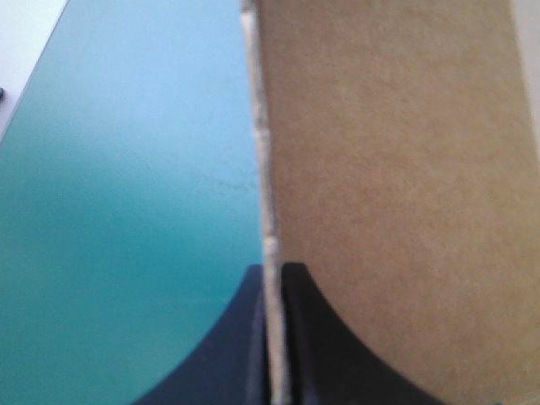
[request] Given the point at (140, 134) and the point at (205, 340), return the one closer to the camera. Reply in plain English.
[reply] The point at (205, 340).
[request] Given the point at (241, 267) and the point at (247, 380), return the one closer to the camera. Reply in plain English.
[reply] The point at (247, 380).
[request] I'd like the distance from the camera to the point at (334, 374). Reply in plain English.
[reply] Somewhere near 7.1 cm.
